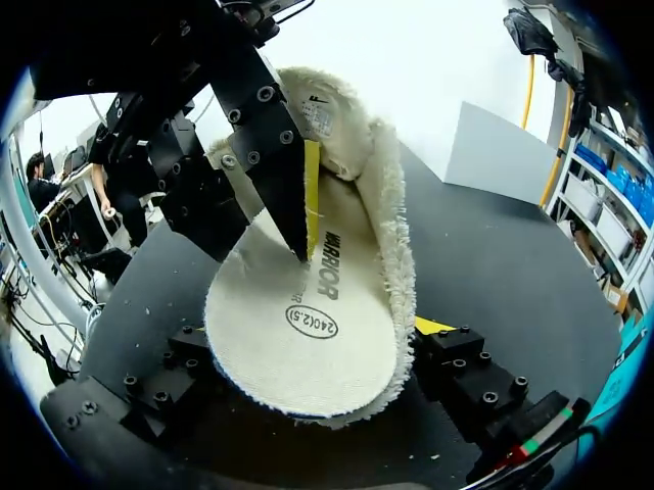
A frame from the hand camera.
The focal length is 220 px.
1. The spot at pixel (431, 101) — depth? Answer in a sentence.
The distance from the camera to the spot at pixel (431, 101) is 0.304 metres.
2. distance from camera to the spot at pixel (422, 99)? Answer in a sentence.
The camera depth at the spot at pixel (422, 99) is 0.339 metres.
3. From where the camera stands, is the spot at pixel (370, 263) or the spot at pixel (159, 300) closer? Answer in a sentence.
Of the spot at pixel (370, 263) and the spot at pixel (159, 300), the lower depth value goes to the spot at pixel (370, 263).
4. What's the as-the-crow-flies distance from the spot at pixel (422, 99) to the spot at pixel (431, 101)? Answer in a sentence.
The segment joining the spot at pixel (422, 99) and the spot at pixel (431, 101) has a length of 0.046 metres.
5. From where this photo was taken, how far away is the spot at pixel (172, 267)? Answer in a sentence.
The spot at pixel (172, 267) is at a depth of 0.144 metres.
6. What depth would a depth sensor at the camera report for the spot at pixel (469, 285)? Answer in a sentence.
The range from the camera to the spot at pixel (469, 285) is 0.146 metres.
